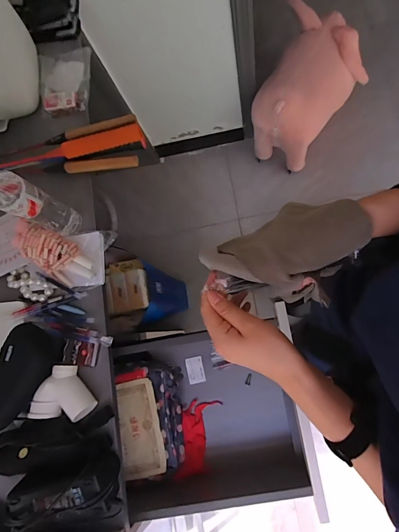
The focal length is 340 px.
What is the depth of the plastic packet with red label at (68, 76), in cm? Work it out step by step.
Edge pixels: (63, 51), (63, 112)
Physical size ≈ 13.6 cm
Size in pixels = 112 − 51 = 61 px
Depth = focal length × physical size / size in pixels = 340 × 13.6 / 61 = 75.8 cm
